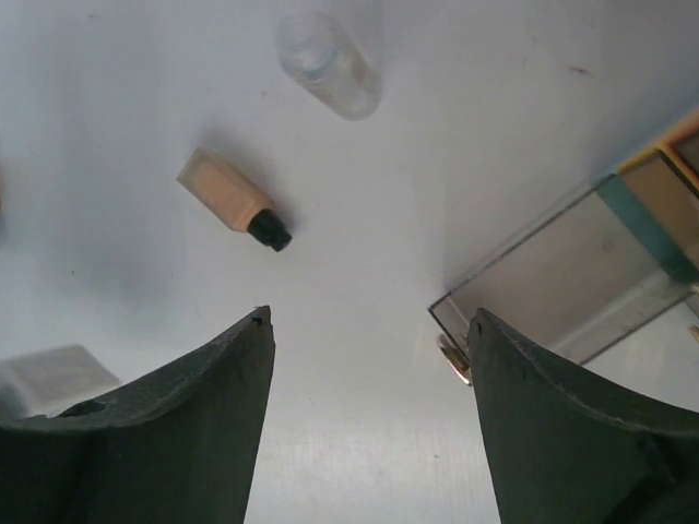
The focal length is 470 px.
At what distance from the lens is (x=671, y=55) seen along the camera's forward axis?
0.291 meters

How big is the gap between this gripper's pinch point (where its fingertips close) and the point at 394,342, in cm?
21.2

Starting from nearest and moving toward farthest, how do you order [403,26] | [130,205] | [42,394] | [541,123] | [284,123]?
[42,394] < [541,123] < [403,26] < [284,123] < [130,205]

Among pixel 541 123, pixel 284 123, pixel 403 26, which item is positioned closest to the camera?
pixel 541 123

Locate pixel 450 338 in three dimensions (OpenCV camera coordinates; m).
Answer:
(0.074, 0.056, 0.342)

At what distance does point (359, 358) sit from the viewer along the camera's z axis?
36.3 centimetres

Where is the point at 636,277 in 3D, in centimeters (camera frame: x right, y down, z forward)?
(19.2, 1.1, 30.3)

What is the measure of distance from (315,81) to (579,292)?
0.725 feet

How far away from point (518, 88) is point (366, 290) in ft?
0.593

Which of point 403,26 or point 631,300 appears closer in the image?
point 631,300

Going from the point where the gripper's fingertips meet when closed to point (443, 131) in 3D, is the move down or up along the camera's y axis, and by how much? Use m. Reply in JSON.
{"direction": "up", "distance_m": 0.111}

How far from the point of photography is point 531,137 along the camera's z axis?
1.045 feet

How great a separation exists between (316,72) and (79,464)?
24.7 centimetres

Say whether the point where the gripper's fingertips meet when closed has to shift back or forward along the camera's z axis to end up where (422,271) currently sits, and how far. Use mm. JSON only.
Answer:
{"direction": "forward", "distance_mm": 197}

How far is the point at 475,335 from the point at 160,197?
13.52 inches

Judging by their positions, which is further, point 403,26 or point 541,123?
point 403,26

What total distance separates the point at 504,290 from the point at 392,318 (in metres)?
0.084

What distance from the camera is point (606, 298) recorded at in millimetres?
309

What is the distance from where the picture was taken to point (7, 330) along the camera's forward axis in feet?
1.536

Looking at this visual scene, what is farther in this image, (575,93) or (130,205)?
(130,205)

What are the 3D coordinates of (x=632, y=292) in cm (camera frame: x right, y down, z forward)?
(19.1, 2.0, 30.4)

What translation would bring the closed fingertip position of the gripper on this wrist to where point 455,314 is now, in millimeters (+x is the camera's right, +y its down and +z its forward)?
(71, 22, 191)

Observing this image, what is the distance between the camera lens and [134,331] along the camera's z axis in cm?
42.4

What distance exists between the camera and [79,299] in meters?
0.441

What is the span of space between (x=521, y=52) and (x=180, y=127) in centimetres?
27.4

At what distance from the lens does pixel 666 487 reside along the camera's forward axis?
5.2 cm

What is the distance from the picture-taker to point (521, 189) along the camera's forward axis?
32.2 centimetres
